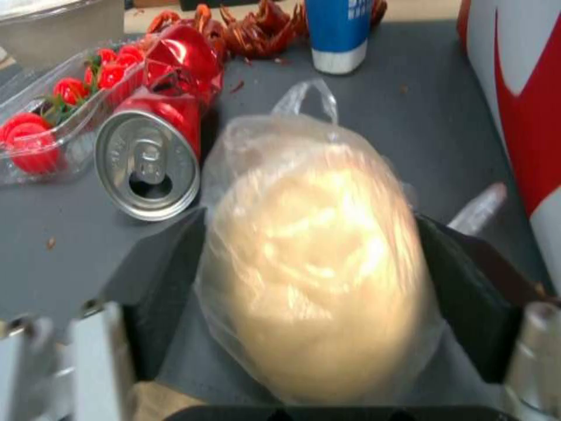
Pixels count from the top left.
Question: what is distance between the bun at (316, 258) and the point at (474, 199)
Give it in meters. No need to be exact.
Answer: I'd say 0.11 m.

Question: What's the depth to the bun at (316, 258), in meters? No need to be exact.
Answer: Looks like 0.09 m.

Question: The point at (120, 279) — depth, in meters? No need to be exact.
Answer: It's about 0.09 m away.

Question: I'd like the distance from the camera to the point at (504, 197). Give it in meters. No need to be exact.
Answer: Depth: 0.15 m.

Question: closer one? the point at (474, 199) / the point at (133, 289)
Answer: Going with the point at (133, 289).

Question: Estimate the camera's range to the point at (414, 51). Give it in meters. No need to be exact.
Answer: Estimated at 0.30 m.

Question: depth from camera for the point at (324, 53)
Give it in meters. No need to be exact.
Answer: 0.28 m.

